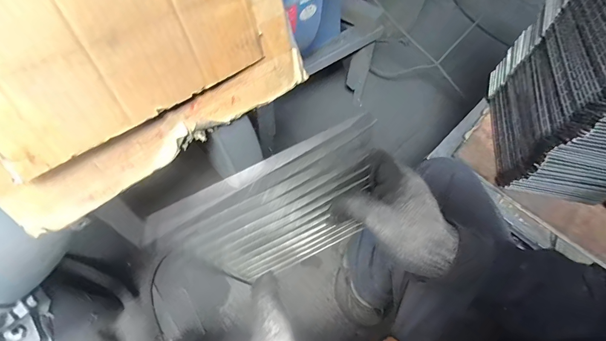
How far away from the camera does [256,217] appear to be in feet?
0.996

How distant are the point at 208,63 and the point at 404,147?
138.0 centimetres

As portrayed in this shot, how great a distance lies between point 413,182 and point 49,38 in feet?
1.127

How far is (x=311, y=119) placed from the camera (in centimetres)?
128.0

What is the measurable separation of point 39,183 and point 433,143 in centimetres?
147.5

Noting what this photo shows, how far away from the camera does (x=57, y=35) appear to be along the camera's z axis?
278mm

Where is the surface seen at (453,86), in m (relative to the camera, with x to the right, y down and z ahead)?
(0.559, -0.311, 1.231)

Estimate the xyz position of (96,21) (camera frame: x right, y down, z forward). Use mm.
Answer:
(-182, -131, 291)

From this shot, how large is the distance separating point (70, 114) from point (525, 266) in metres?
0.479

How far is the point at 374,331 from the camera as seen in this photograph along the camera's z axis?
0.941 m

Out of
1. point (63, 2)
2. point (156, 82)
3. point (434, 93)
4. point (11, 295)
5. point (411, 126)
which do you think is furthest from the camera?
point (411, 126)

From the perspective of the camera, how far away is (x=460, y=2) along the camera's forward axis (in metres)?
1.586

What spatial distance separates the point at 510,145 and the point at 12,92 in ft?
2.418

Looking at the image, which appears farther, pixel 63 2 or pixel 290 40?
pixel 290 40

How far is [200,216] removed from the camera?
0.259 meters

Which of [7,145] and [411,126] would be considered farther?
[411,126]

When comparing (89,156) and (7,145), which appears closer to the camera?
(7,145)

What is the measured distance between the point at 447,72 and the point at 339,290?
0.855 meters

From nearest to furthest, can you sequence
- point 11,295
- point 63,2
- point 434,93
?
point 63,2, point 11,295, point 434,93

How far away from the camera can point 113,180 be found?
364 mm

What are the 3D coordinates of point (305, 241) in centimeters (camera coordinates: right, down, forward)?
(0.3, 8.4, 39.4)

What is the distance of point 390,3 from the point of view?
58.56 inches

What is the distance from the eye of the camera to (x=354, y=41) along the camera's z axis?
42.59 inches
